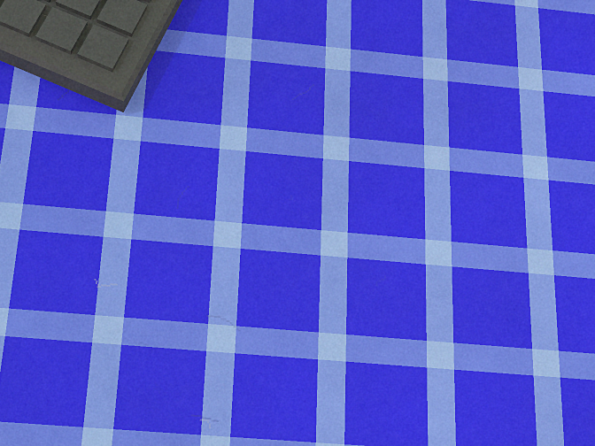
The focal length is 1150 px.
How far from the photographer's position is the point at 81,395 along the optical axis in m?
0.441

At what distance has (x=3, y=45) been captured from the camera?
1.570 ft

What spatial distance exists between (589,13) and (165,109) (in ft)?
0.684

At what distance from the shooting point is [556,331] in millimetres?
482

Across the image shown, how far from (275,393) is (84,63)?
159 mm

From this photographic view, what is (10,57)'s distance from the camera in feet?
1.582

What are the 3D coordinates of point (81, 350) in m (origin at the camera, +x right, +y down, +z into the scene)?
(-0.084, 0.050, 0.448)

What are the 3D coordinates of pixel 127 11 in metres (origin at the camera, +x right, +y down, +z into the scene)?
(-0.073, -0.090, 0.490)

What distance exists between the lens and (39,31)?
18.89 inches

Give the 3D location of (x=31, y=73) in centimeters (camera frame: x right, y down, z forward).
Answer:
(-11.3, -6.4, 48.8)

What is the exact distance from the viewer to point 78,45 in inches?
19.03

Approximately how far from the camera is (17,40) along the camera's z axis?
1.575 ft

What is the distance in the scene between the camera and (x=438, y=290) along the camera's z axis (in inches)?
18.93

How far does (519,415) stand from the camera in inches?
18.31
